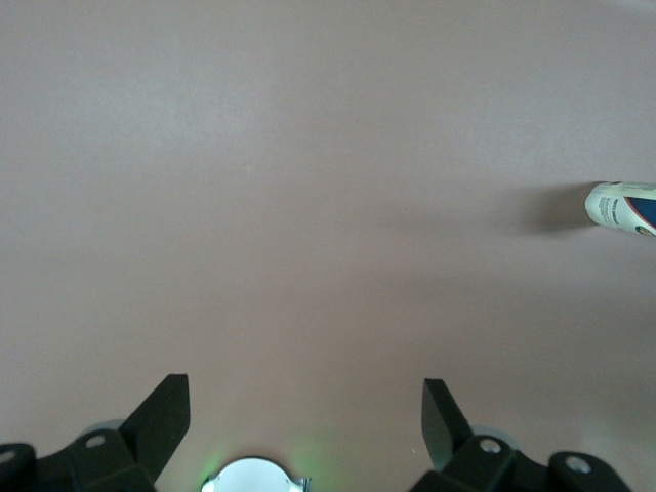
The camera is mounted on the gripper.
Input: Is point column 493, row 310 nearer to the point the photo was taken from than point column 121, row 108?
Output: no
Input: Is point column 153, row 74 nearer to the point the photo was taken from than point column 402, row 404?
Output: yes
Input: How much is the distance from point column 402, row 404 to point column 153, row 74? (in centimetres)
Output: 68.5
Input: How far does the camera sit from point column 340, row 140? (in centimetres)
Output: 61.6
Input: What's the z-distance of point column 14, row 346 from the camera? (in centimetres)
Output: 67.0
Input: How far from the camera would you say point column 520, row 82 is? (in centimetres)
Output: 60.6
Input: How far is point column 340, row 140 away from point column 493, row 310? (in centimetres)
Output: 39.1
